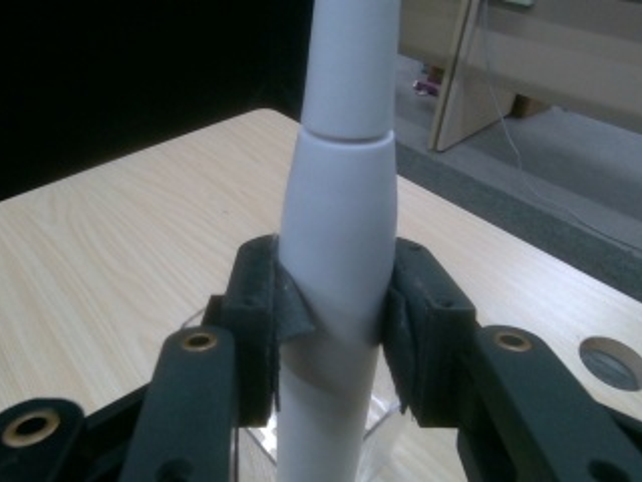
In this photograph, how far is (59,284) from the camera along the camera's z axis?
1.277 ft

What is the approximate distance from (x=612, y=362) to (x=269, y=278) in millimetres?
401

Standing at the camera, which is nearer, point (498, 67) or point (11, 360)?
point (11, 360)

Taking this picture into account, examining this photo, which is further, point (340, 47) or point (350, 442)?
point (350, 442)

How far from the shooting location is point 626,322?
1.308ft

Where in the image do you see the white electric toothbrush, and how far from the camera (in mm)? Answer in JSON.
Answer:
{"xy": [342, 250], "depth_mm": 83}

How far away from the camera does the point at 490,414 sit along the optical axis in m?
0.063

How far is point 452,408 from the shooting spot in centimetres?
7.7

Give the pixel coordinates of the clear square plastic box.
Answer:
(386,442)

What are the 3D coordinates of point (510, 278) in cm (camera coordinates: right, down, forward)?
(18.0, 3.5, 42.9)

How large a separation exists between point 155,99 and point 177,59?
0.075 m

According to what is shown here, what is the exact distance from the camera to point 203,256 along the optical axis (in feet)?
1.401

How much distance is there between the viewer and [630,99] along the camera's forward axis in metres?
1.351

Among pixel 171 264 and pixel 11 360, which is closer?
pixel 11 360

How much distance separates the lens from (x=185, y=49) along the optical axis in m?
0.704

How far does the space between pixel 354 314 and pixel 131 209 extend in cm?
44.9

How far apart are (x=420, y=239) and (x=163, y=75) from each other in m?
0.507

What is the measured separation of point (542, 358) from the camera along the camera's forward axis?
0.221 ft

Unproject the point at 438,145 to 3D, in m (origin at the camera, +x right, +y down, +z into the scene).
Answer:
(0.482, -0.395, 1.847)
